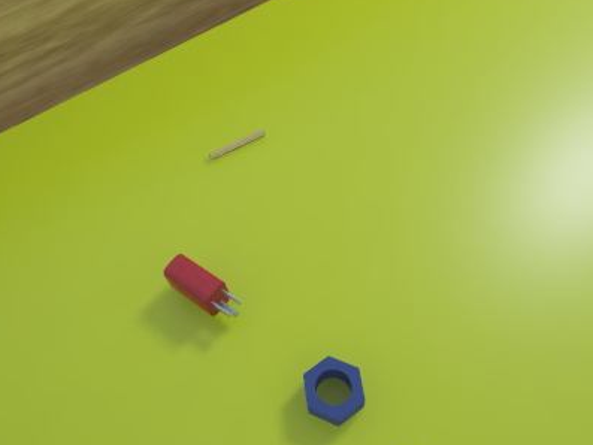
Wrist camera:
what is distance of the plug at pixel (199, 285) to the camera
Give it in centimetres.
Around 34.3 centimetres

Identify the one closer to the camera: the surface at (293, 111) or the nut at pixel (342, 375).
The nut at pixel (342, 375)

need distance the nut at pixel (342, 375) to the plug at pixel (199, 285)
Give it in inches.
Around 4.9 inches

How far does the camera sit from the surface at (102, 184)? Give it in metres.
Around 0.455 metres

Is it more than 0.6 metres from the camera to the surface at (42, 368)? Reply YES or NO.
NO

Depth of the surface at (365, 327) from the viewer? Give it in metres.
Around 0.351 metres

